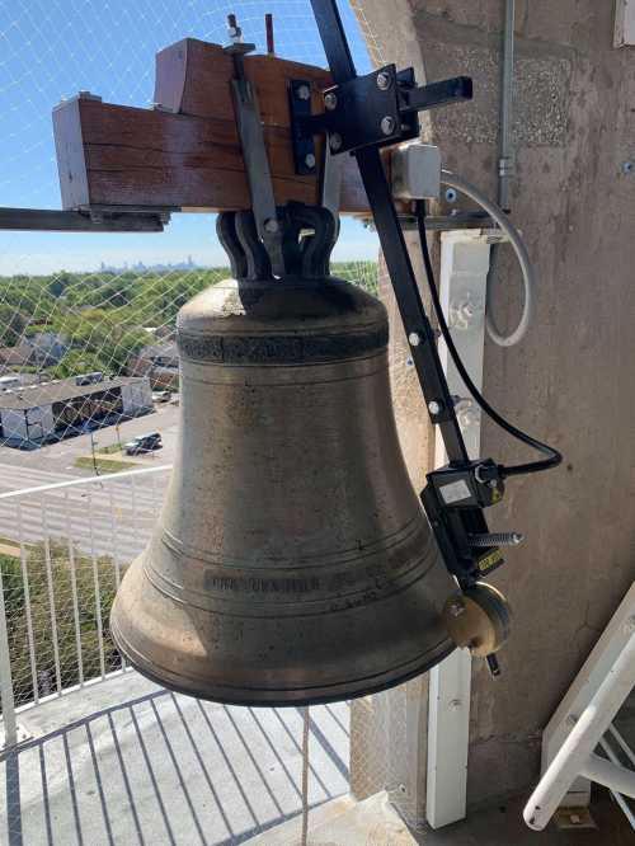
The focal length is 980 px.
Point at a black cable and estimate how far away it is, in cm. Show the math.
Location: (467, 380)
Endpoints: (417, 202), (531, 471)
Size in the image = √((531 - 417)² + (471 - 202)²) = 292 px
Real size ≈ 60.9 cm
Distance = focal length × real size / size in the image = 980 × 60.9 / 292 = 204.4 cm
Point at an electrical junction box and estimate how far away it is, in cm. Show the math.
Location: (415, 172)
Endpoints: (414, 198), (418, 144)
Size in the image = √((418 - 414)² + (198 - 144)²) = 54 px
Real size ≈ 11.3 cm
Distance = focal length × real size / size in the image = 980 × 11.3 / 54 = 205.1 cm
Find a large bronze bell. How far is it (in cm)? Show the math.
Location: (287, 508)
Endpoints: (283, 703), (291, 276)
Size in the image = √((291 - 283)² + (703 - 276)²) = 427 px
Real size ≈ 75.8 cm
Distance = focal length × real size / size in the image = 980 × 75.8 / 427 = 174.0 cm
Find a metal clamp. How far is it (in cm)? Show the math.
Location: (379, 108)
Endpoints: (296, 131), (471, 83)
Size in the image = √((471 - 296)² + (131 - 83)²) = 181 px
Real size ≈ 32.3 cm
Distance = focal length × real size / size in the image = 980 × 32.3 / 181 = 174.9 cm
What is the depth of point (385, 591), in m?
1.756
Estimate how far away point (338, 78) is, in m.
1.799
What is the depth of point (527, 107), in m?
3.119
